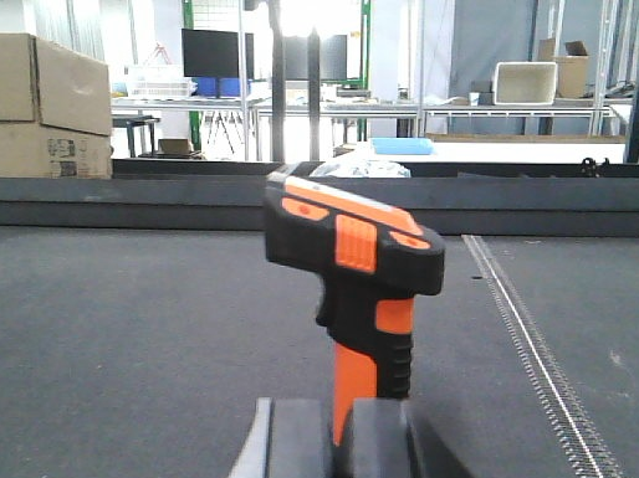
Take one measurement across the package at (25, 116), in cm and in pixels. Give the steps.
True span: about 21.7 cm
Endpoints: (25, 34), (25, 176)
Apparent span = 176 - 34 = 142 px
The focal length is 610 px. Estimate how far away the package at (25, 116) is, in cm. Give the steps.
Depth = focal length * true span / apparent span = 610 * 21.7 / 142 = 93.2 cm
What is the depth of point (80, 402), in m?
0.471
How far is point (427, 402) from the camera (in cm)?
46.9
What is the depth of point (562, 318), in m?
0.626
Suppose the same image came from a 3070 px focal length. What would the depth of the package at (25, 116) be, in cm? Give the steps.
Depth = focal length * true span / apparent span = 3070 * 21.7 / 142 = 469.1 cm
